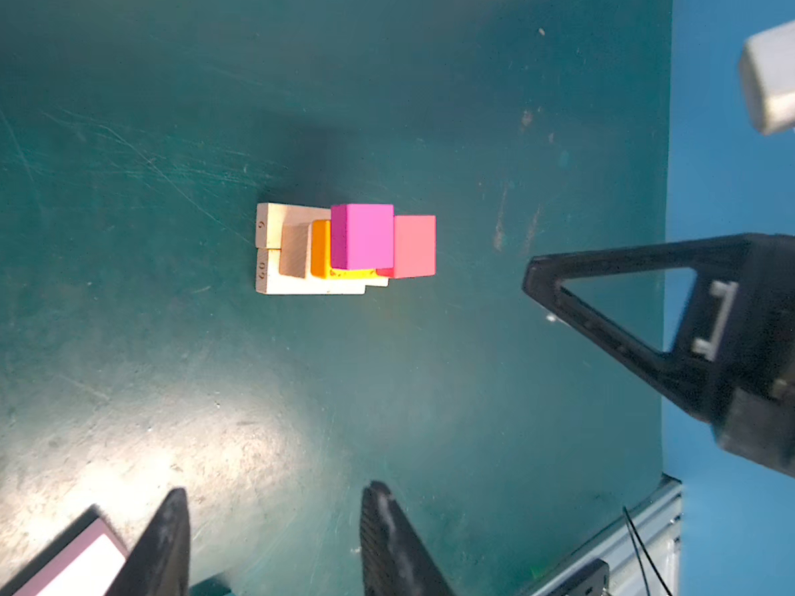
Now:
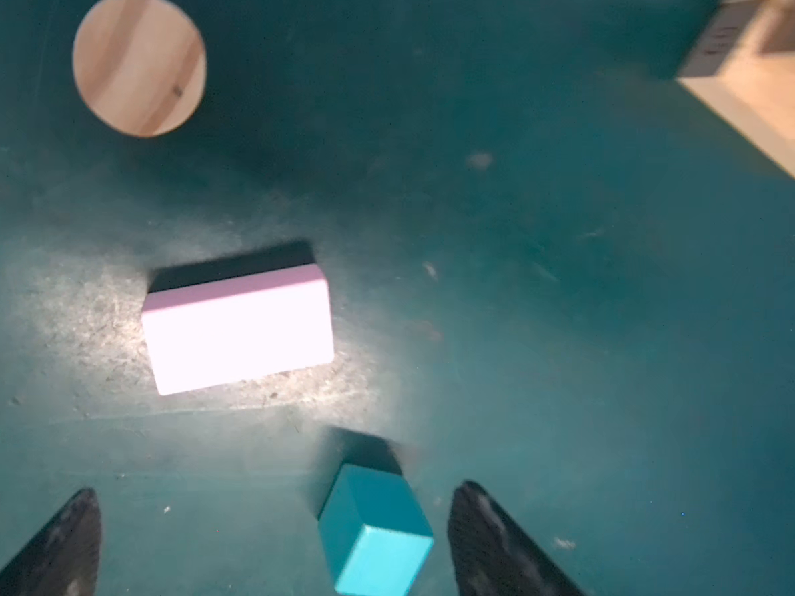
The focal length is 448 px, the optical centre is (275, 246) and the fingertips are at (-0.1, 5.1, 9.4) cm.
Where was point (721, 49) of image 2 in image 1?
[264, 275]
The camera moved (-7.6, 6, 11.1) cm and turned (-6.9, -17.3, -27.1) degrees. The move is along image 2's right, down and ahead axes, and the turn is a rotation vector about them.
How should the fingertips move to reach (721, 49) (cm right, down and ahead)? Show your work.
Match in image 1: (264, 275)
Lens distortion: small
Without the rotation = (264, 275) rotated by (6.9, 17.3, 27.1) degrees = (398, 247)
Disparity in x = 398 − 721 = -323 px
Pixels from centre = 398 − 275 = 123 px
Depth = (focal length × move right − pixels from centre × move ahead) / disparity = (448 × (-7.6) − 123 × 11.1) / (-323) = (-3404.8 − 1365.3) / (-323) = -4770.1 / (-323) = 14.8 cm
Right of the camera ≈ 14.7 cm
Down from the camera ≈ -6.2 cm
Offset = (right, down, depth) − fingertips = (14.7, -6.2, 14.8) − (-0.1, 5.1, 9.4) = (14.8, -11.3, 5.4) cm
If I closed now, would that point be between the fingertips? no
